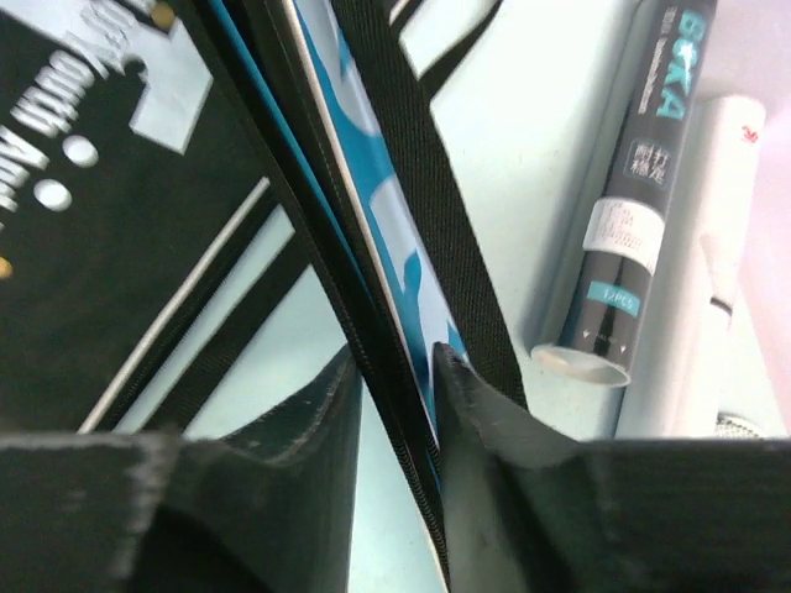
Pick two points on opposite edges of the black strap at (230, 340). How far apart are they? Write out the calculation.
Physical size ≈ 1.7 cm
Opposite edges: (216, 330), (242, 350)
Size in pixels = √((242 - 216)² + (350 - 330)²) = 33 px
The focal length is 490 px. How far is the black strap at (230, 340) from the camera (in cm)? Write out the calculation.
Distance from the camera = focal length × physical size / size in pixels = 490 × 1.7 / 33 = 25.2 cm
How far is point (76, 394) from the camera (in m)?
0.209
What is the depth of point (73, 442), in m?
0.035
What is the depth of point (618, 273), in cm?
32.4
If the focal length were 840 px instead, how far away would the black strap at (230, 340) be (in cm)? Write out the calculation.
Distance from the camera = focal length × physical size / size in pixels = 840 × 1.7 / 33 = 43.3 cm
